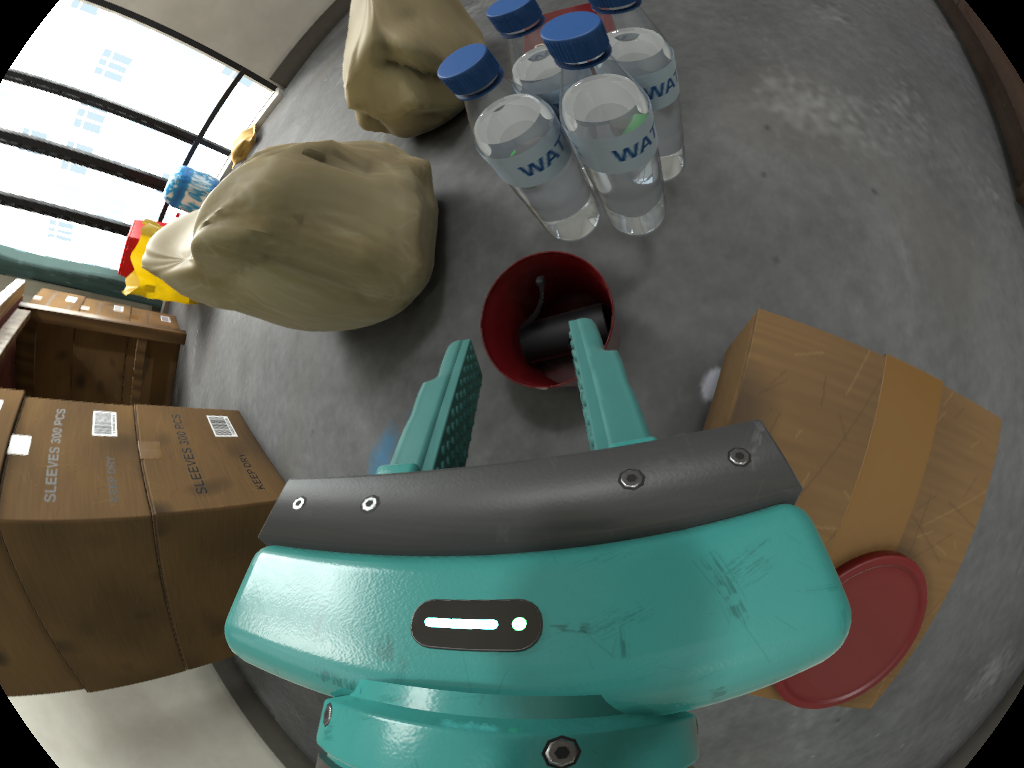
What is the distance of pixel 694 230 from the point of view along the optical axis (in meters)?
0.268

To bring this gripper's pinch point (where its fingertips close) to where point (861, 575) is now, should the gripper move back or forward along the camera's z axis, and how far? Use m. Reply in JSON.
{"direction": "back", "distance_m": 0.054}

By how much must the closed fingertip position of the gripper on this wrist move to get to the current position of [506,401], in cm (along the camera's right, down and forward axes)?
(-1.0, 3.1, 18.2)

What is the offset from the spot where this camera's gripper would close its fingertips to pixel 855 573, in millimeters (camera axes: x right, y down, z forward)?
(164, 108, -53)

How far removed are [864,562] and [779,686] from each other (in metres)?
0.082

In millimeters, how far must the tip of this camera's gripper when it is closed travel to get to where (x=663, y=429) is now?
175

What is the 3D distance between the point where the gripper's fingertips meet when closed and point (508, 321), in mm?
145

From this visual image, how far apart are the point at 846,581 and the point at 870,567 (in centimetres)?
1.5

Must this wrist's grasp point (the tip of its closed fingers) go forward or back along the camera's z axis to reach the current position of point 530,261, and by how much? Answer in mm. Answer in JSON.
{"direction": "forward", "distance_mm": 104}

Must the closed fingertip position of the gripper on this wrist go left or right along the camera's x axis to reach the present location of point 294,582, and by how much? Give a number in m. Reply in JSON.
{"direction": "left", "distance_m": 0.045}

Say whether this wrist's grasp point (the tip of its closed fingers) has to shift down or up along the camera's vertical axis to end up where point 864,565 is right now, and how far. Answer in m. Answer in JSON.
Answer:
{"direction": "down", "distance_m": 0.104}

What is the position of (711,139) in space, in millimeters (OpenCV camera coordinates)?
(199, -243, 259)

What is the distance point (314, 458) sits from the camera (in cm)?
46.2

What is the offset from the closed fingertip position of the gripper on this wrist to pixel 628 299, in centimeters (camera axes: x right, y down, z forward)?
(9.5, -5.8, 13.9)

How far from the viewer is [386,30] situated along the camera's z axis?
0.230 m

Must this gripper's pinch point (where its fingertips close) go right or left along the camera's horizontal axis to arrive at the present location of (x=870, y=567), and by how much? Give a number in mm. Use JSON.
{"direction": "right", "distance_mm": 172}

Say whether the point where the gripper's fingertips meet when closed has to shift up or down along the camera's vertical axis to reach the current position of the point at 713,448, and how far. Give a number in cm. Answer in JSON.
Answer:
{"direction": "down", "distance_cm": 2.7}

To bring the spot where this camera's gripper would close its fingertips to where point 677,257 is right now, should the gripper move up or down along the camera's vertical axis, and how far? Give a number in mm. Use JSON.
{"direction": "up", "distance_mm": 95}

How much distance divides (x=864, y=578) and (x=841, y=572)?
0.018 m

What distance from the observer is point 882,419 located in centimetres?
10.8
